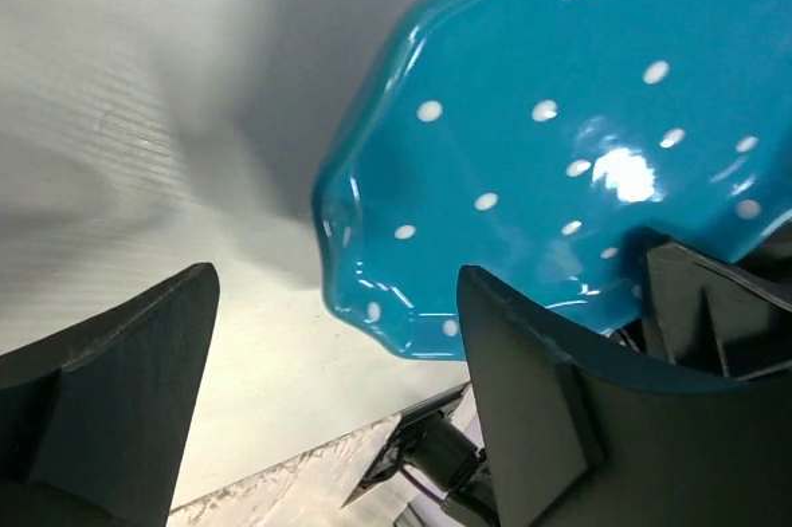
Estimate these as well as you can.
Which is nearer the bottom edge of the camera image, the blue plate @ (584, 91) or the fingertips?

the fingertips

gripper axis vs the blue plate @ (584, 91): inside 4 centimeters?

no

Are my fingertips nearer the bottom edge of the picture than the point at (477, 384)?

no

